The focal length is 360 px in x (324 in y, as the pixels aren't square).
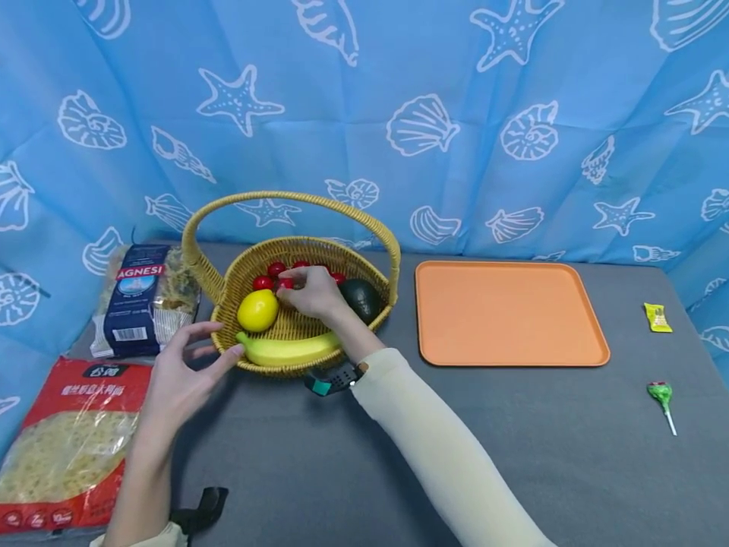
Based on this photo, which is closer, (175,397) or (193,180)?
(175,397)

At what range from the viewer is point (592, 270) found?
0.661m

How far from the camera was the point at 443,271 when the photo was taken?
633 mm

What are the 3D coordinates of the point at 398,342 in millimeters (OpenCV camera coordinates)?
(55, 123, 572)

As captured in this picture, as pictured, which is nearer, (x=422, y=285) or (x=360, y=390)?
(x=360, y=390)

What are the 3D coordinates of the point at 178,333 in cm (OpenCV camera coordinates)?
(-23.1, 8.3, 47.7)

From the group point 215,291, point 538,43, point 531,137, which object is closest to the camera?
point 538,43

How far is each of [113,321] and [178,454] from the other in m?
0.228

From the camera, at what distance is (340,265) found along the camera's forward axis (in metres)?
0.631

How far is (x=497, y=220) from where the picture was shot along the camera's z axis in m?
0.588

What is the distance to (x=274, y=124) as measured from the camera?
486 millimetres

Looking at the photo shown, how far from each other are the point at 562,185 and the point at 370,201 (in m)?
0.307

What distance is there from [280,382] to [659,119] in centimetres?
65.0

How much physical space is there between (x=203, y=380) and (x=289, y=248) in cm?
28.4

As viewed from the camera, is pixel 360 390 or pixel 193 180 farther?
pixel 193 180

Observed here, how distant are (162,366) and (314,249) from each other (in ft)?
0.966

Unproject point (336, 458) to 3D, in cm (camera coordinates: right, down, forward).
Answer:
(-3.5, 26.6, 47.4)

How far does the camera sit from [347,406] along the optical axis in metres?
0.517

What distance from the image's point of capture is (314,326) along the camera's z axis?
22.66 inches

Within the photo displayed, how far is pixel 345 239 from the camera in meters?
0.684

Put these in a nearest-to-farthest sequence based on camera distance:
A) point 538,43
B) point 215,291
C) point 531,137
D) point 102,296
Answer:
point 538,43, point 531,137, point 215,291, point 102,296

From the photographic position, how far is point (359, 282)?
57.6 cm

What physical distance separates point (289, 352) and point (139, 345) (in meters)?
0.222
